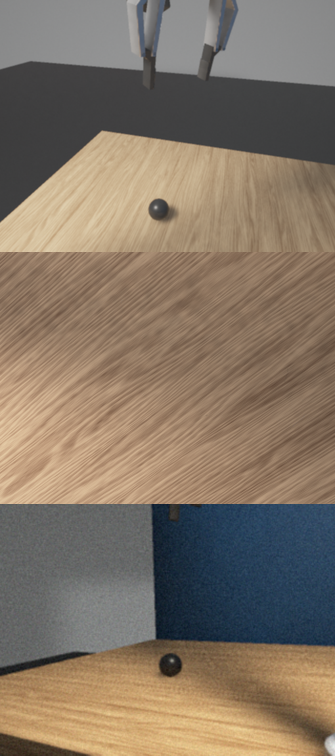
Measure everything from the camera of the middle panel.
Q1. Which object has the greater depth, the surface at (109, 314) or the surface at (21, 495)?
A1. The farther one is the surface at (21, 495).

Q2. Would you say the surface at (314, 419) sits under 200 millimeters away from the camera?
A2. no

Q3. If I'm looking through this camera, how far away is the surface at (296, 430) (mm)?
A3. About 442 millimeters from the camera.

